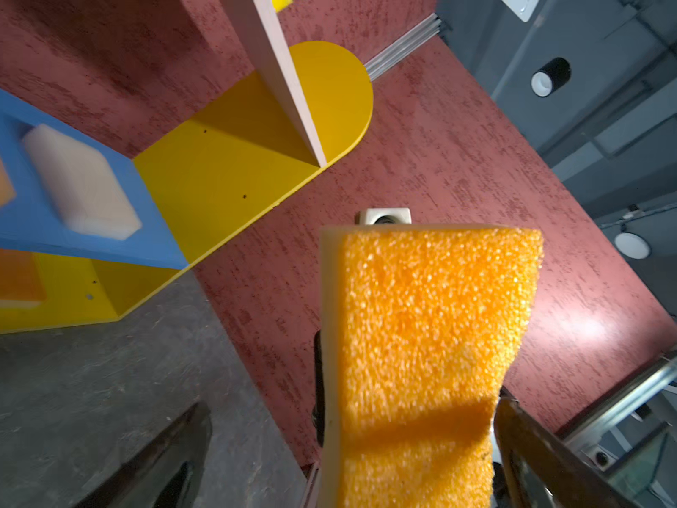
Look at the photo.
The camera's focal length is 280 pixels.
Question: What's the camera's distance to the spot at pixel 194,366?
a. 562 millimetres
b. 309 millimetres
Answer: a

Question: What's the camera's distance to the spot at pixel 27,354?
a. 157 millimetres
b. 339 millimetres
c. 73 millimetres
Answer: b

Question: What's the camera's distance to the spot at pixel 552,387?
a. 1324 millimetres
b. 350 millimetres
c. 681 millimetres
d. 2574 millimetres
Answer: c

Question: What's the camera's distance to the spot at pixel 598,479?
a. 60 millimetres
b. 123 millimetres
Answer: a

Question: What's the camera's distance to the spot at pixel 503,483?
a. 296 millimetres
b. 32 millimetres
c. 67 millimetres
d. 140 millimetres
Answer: a

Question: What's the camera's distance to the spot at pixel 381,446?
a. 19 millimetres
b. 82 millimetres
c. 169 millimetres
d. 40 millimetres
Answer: b

